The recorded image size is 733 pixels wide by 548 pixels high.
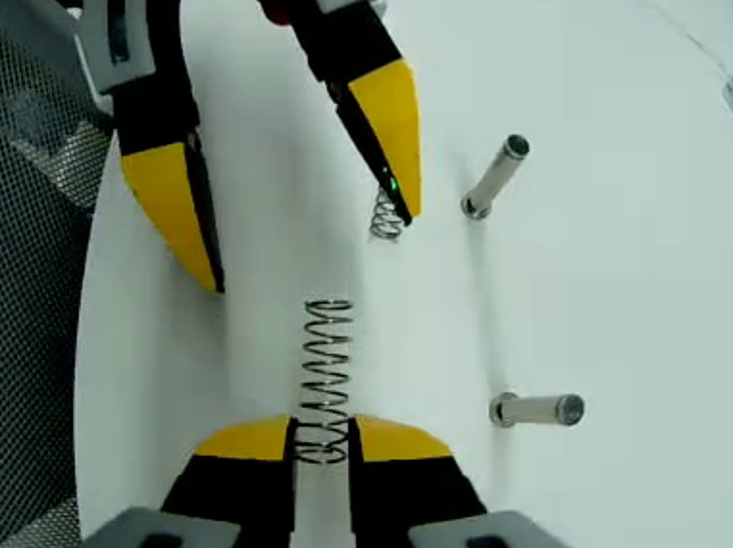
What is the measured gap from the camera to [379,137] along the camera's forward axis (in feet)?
0.373

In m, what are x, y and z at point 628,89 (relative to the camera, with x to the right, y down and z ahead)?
(0.225, -0.144, 0.263)

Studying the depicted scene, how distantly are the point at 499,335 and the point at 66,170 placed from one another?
0.269 metres

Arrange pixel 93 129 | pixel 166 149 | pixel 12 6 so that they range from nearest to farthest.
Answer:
pixel 166 149 < pixel 12 6 < pixel 93 129

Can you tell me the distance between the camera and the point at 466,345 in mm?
190

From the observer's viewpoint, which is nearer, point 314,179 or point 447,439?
point 447,439

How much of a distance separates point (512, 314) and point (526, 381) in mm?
35

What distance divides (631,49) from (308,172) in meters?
0.339

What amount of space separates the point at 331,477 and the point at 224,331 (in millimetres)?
84

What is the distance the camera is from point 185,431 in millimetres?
164

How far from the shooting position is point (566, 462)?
0.577 ft

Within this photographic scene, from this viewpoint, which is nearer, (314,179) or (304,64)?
(314,179)

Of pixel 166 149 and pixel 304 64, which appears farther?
pixel 304 64

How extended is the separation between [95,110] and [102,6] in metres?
0.156

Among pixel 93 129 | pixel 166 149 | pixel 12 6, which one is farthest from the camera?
pixel 93 129

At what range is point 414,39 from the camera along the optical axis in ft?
0.815

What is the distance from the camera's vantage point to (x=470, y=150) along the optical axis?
0.223m

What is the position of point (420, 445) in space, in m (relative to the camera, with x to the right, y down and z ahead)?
(0.014, 0.042, 0.093)

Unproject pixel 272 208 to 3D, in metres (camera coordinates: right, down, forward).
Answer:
(-0.048, -0.033, 0.200)

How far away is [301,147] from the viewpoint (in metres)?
0.213

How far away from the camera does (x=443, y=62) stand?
0.244 meters

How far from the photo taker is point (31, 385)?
0.543 ft

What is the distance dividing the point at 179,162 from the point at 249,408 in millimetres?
114
